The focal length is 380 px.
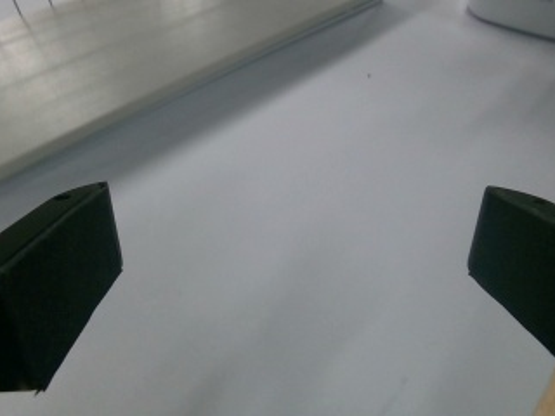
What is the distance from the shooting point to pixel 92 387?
0.149 meters

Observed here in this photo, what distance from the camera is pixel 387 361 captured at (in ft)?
0.540

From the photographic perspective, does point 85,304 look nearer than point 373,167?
Yes

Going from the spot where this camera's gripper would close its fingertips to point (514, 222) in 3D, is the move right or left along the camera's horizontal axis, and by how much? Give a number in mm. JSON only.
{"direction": "right", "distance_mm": 35}

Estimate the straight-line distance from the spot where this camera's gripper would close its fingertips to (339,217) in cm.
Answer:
10.3

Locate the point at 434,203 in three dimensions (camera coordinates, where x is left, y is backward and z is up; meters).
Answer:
(-0.092, -0.222, 0.003)

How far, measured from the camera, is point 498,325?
179 millimetres

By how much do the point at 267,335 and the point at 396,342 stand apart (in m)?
0.058

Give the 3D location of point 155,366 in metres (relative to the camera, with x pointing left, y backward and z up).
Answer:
(0.051, -0.155, -0.066)

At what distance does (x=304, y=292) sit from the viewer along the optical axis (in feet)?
0.596

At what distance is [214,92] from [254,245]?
5.13 inches

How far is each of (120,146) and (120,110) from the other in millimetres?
23

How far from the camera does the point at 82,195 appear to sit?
0.270ft

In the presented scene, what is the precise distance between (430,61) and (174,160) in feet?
0.753

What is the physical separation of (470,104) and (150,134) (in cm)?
23.2

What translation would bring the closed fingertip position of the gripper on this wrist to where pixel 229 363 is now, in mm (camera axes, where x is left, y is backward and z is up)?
(28, -47, -64)

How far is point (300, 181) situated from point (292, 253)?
0.051 m

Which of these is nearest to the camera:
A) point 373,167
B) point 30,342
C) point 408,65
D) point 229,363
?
point 30,342

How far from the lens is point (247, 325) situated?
16.9cm

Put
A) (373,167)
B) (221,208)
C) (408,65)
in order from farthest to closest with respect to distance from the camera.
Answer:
(408,65), (373,167), (221,208)

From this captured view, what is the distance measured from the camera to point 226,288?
0.180 metres

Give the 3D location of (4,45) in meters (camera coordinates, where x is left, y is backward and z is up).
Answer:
(0.196, -0.263, 0.116)

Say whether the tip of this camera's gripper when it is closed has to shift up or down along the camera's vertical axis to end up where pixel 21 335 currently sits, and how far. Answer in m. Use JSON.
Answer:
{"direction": "down", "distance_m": 0.019}

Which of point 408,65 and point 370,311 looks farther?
point 408,65

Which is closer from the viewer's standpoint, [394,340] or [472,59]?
[394,340]

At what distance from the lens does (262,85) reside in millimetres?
278

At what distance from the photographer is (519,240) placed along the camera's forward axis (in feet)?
0.223
